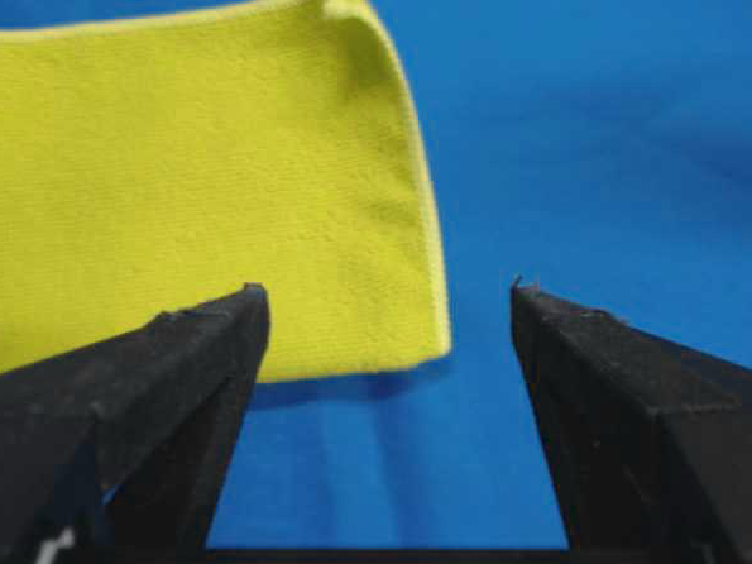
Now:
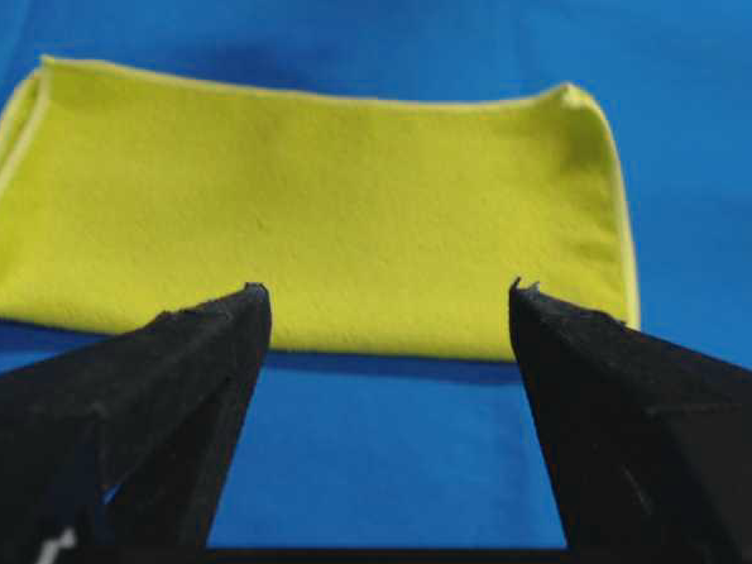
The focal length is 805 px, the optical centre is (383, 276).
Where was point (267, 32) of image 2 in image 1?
out of view
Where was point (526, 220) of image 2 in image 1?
[305, 178]
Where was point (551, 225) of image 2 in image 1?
[337, 180]
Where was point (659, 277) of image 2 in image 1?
[482, 210]
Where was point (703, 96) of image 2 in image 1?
out of view
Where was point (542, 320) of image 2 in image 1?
on the gripper
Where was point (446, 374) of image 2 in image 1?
hidden
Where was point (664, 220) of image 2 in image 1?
[486, 127]
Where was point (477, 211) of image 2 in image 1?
[241, 175]
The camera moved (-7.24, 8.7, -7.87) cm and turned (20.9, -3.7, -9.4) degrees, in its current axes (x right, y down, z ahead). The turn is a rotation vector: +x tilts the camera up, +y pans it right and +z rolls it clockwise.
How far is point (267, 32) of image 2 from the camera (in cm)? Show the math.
Match in image 1: out of view, so can't triangulate
Depth ≈ 42.2 cm
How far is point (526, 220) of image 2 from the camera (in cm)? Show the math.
Match in image 1: (305, 178)
Lens distortion: small
Corrected for the turn = (305, 178) rotated by (-20.9, 3.7, 9.4) degrees = (349, 467)
Disparity in y = 467 - 220 = 247 px
Pixels from centre = 467 - 276 = 191 px
Depth = (focal length × move down - pixels from centre × move ahead) / disparity = (805 × 8.7 - 191 × (-7.87)) / 247 = (7003.5 - (-1503.17)) / 247 = 8506.67 / 247 = 34.4 cm
